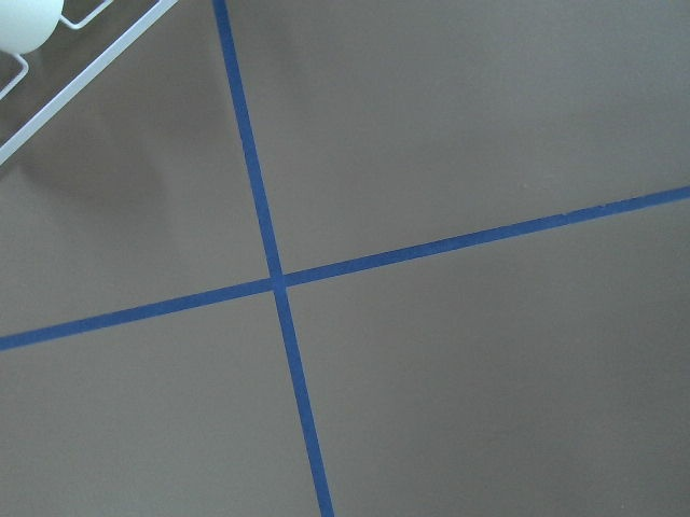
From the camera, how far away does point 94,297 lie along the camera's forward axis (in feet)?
1.253

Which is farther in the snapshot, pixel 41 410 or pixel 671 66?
pixel 671 66

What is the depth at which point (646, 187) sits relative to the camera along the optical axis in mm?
408

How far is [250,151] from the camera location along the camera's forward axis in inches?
15.36

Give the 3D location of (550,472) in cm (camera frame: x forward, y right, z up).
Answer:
(39.8, 16.3, -16.8)

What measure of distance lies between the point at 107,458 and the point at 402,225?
0.288 meters

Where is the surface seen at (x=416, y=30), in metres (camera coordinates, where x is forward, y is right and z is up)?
(0.400, 0.057, 0.184)

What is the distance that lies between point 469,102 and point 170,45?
0.782 feet

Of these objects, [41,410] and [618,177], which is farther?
[618,177]

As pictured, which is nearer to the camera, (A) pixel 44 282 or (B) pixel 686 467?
(A) pixel 44 282

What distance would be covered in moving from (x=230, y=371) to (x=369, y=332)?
11.1cm

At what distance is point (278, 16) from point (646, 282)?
0.363 m

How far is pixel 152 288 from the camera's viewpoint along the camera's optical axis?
38.5cm

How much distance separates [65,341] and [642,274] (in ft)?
1.498

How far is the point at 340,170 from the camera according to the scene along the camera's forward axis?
1.294ft

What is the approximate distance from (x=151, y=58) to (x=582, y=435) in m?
0.451

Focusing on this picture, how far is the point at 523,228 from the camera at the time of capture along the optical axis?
40.2 cm

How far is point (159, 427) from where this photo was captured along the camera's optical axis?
1.255 ft

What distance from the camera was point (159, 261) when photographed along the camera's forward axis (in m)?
0.385

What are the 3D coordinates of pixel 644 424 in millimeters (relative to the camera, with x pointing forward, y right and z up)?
(404, 241, -132)

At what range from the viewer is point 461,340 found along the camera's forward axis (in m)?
0.397
